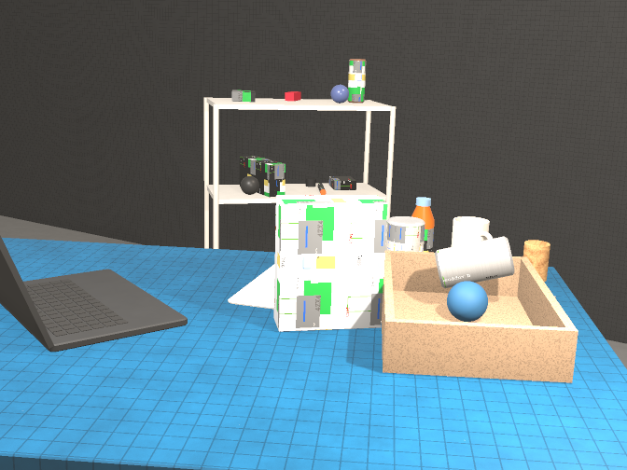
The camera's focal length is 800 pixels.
deeper object, the cylinder at (537, 255) vs the point at (369, 308) = the cylinder at (537, 255)
distance camera to the laptop at (59, 298) = 134 centimeters
the point at (278, 293) depth from viewpoint = 124 centimeters
the can at (475, 262) z-depth = 130 centimeters
lens-to-ball at (467, 301) distance = 127 centimeters
the point at (271, 314) range from camera = 133 centimeters
closer: the point at (510, 299) or the point at (114, 449) = the point at (114, 449)
the point at (430, 359) depth = 110 centimeters
